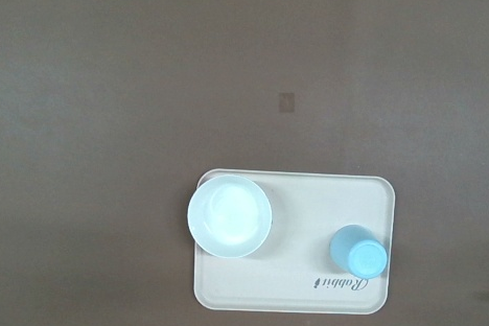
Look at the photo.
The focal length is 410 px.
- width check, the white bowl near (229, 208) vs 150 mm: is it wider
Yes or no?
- no
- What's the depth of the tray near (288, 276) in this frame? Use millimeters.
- 640 mm
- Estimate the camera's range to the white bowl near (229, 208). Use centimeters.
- 60.9 cm
